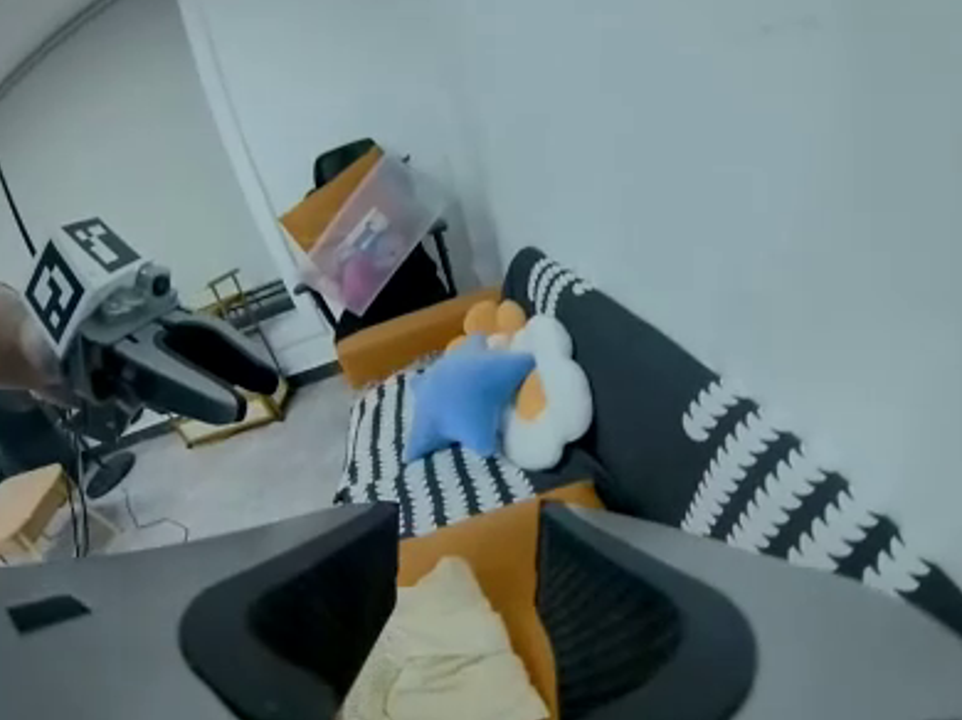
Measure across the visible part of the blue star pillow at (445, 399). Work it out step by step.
Real size ~ 22.1 cm
Endpoints: (412, 397), (508, 404)
Apparent size = sqrt((508 - 412)**2 + (404 - 397)**2) = 96 px
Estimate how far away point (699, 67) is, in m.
0.280
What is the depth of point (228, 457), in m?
1.663
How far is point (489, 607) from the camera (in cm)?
39.7
